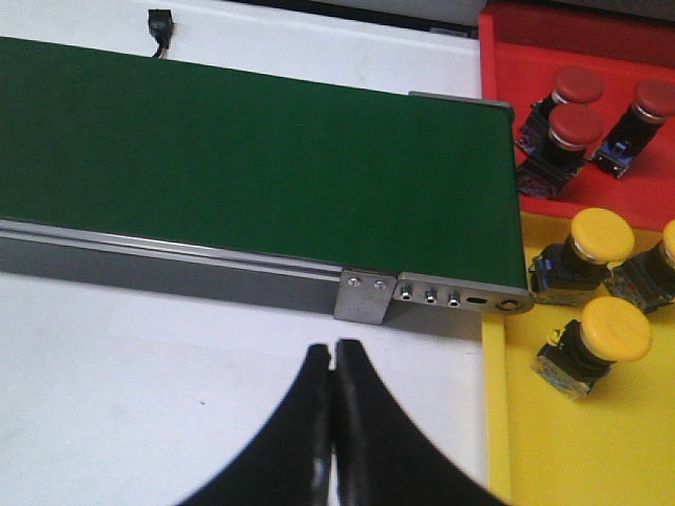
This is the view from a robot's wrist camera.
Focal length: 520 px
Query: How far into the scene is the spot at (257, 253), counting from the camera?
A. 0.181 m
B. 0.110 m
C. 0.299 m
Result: C.
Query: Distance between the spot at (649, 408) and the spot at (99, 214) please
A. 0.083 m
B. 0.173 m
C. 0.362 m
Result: C.
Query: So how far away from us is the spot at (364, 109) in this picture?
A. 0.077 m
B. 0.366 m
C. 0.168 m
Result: B.
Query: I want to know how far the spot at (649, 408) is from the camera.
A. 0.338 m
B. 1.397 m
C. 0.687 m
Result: A.
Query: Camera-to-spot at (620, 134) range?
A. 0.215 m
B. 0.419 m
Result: B.
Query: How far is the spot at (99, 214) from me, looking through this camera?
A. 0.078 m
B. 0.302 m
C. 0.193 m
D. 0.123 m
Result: B.
